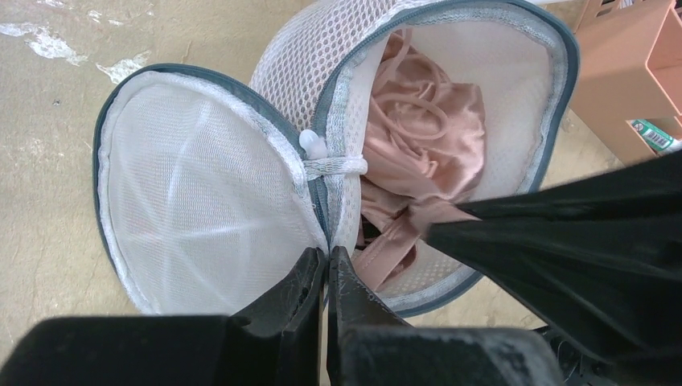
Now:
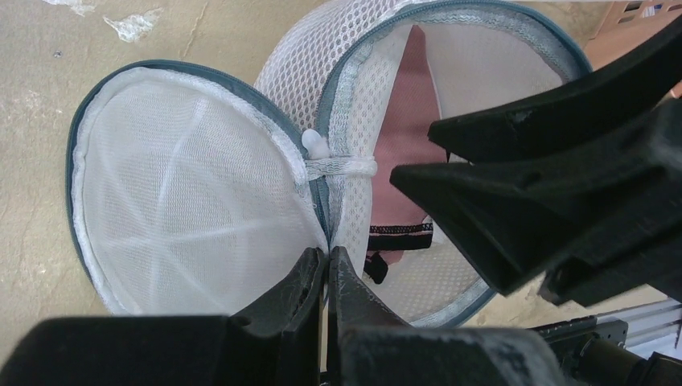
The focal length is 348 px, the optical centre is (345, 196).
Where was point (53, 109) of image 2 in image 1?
[55, 153]
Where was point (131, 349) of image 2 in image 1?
on the gripper
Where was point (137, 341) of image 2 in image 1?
on the gripper
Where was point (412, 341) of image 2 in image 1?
on the gripper
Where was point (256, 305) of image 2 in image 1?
on the gripper
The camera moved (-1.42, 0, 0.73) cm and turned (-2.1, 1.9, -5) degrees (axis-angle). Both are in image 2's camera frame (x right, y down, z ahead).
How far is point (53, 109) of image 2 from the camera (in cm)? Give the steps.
In image 1: (55, 153)
Lens distortion: small
With the camera's turn undone = (55, 153) rotated by (2.1, -1.9, 5) degrees = (39, 112)
Parallax in x = 39 - 53 = -14 px
Pixels from centre = 39 - 345 = -306 px
Depth = (focal length * move right - pixels from centre * move ahead) / parallax = (348 * (-1.42) - (-306) * 0.73) / (-14) = (-494.16 - (-223.38)) / (-14) = -270.78 / (-14) = 19.3 cm
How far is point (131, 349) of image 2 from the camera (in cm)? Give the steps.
In image 1: it moves with the camera, so can't triangulate
Depth ≈ 3.1 cm
